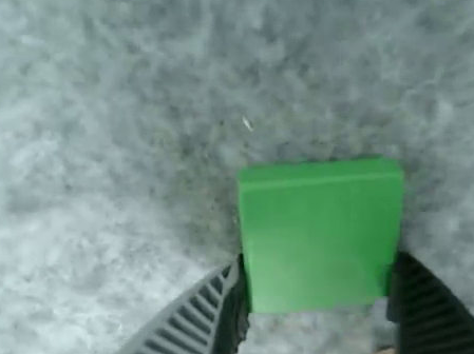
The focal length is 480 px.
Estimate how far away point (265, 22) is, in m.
0.09
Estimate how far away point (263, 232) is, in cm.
10.2
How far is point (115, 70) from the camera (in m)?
0.09
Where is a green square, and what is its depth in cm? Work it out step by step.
Location: (320, 236)
Edges: (241, 240), (399, 231)
Apparent span = sqrt((399 - 241)^2 + (240 - 231)^2) = 158 px
True span: about 3.5 cm
Depth = focal length * true span / apparent span = 480 * 3.5 / 158 = 10.6 cm
